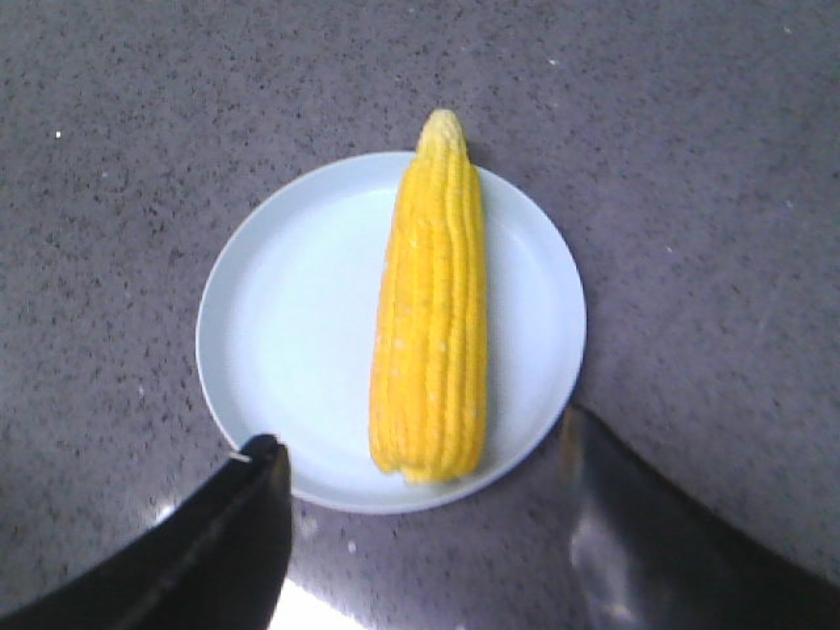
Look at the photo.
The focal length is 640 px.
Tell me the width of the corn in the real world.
About 1.8 inches.
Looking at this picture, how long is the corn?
About 6.9 inches.
